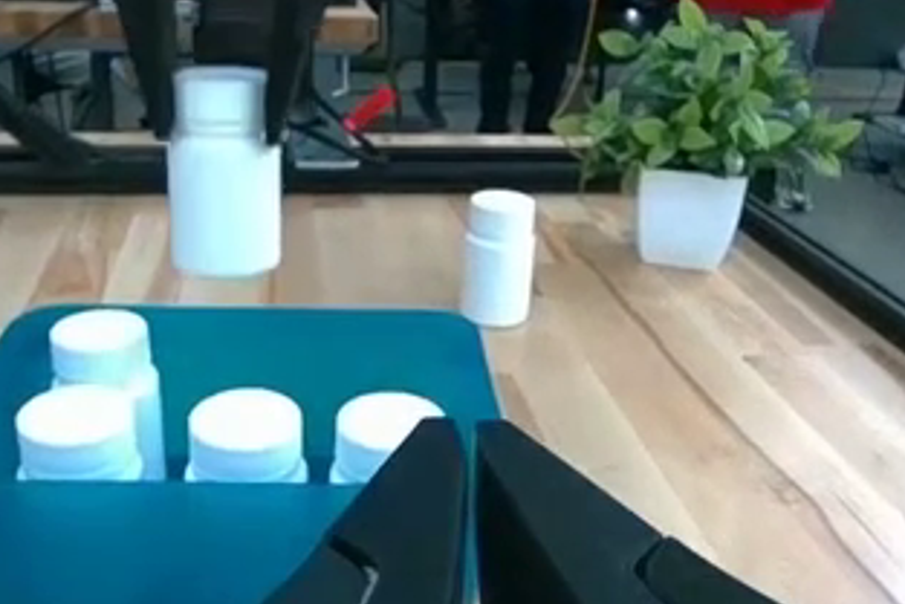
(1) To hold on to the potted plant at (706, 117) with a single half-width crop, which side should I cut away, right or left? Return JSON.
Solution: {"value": "left"}
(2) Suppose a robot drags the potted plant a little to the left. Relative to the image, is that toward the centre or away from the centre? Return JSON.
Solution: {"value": "toward the centre"}
